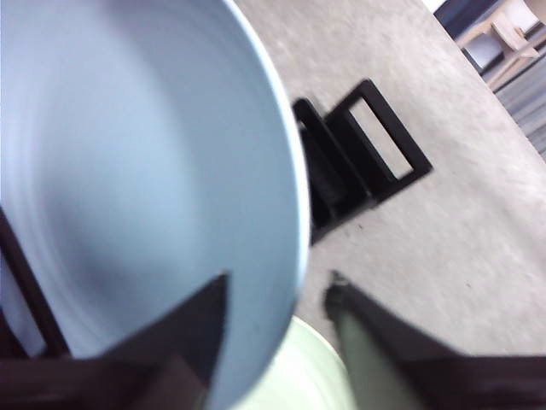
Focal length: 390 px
From the camera, how far is the spot at pixel [410, 108]? Measure in cm.
59.4cm
Camera-to-spot at pixel [213, 138] range? Measure in cm.
14.7cm
I'd like the distance from the camera to the spot at pixel [449, 278]. Measure in cm.
44.6cm
How distant is the spot at pixel [449, 278] from the spot at pixel [189, 213]? Measure in cm.
37.3cm
